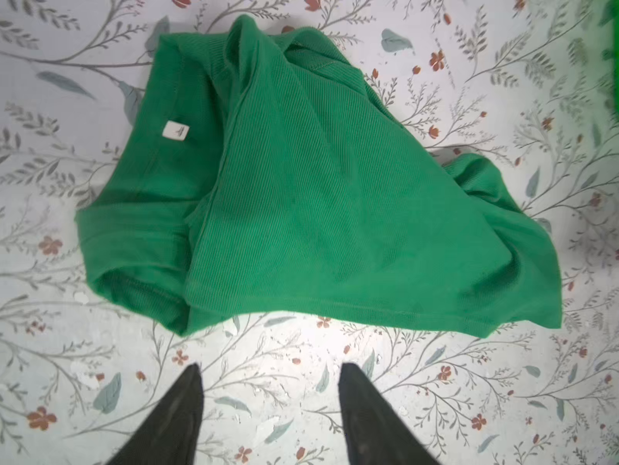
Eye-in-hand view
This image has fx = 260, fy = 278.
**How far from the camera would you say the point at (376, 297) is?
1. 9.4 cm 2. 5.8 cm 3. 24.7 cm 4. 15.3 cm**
3. 24.7 cm

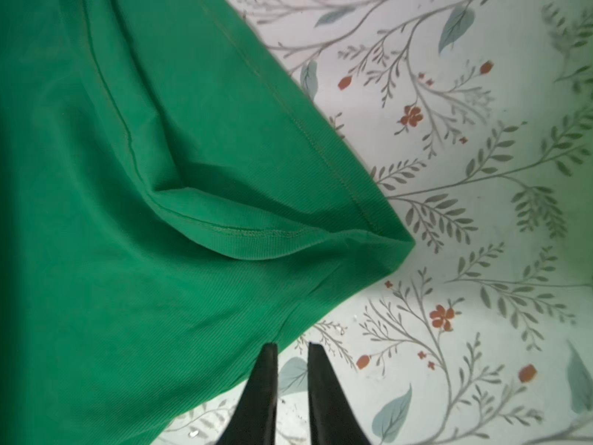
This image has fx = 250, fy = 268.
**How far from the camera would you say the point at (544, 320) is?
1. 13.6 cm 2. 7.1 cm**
1. 13.6 cm

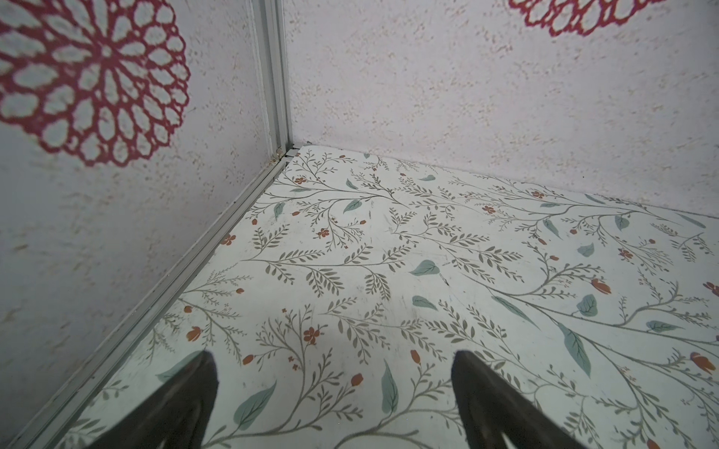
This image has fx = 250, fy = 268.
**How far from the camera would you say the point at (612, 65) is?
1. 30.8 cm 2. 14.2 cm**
1. 30.8 cm

